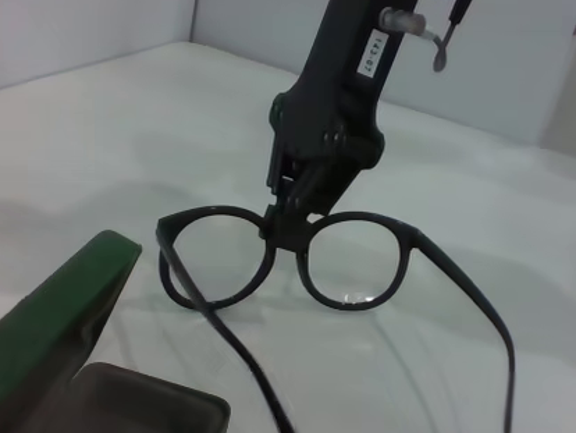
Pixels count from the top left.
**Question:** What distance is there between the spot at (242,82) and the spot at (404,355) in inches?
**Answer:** Just about 17.9 inches.

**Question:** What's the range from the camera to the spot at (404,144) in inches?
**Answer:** I'd say 30.2 inches.

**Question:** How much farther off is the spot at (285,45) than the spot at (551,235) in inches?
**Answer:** 10.5 inches behind.

